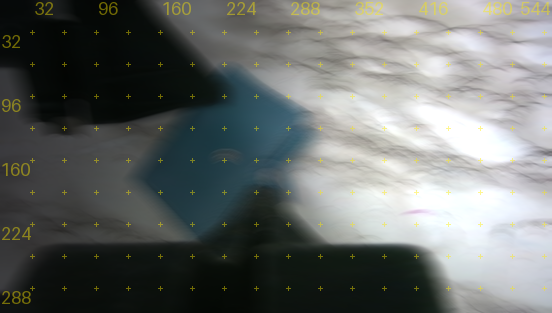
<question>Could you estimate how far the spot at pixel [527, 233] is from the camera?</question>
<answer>about 17.2 cm</answer>
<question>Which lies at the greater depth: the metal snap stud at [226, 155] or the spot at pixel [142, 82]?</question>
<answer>the metal snap stud at [226, 155]</answer>
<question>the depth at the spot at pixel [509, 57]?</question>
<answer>about 18.1 cm</answer>
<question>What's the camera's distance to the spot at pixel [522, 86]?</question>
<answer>about 17.9 cm</answer>
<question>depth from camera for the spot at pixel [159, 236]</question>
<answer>about 20.9 cm</answer>
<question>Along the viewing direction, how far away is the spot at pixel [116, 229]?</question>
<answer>about 21.5 cm</answer>
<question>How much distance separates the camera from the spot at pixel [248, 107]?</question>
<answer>about 18.9 cm</answer>
